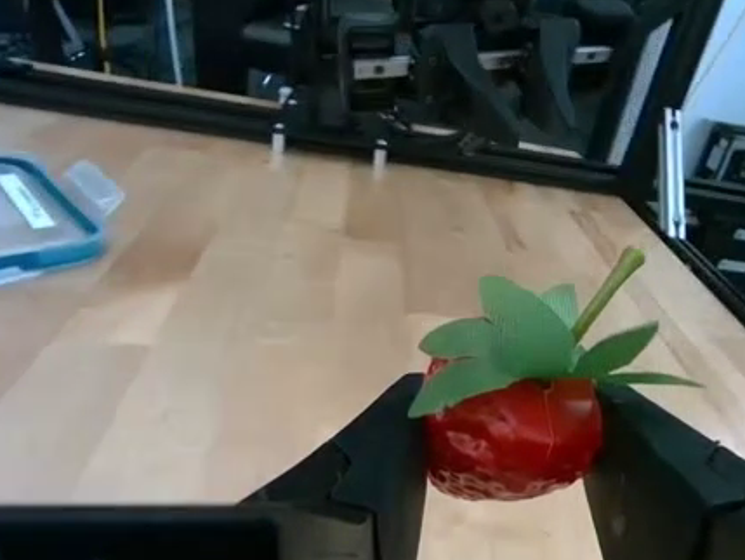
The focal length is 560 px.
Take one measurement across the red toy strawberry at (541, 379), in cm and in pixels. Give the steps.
Physical size ≈ 3.6 cm
Opposite edges: (501, 278), (579, 475)
Apparent size = √((579 − 501)² + (475 − 278)²) = 212 px
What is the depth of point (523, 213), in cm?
57.8
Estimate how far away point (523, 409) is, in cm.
8.5
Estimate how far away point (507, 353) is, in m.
0.088
